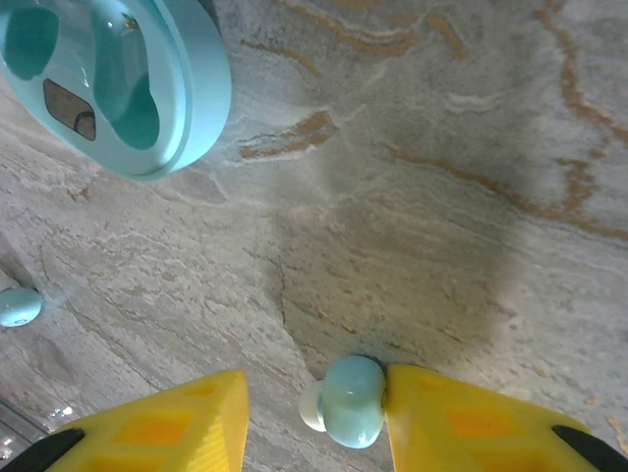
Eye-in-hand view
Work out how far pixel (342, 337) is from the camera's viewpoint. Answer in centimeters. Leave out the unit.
9.6
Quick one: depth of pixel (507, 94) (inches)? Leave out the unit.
2.4
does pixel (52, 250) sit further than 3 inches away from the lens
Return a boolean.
True
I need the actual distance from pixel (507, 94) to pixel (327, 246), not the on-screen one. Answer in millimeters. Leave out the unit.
45
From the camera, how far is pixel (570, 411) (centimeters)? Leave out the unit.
7.6
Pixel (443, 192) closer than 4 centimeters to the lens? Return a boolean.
False
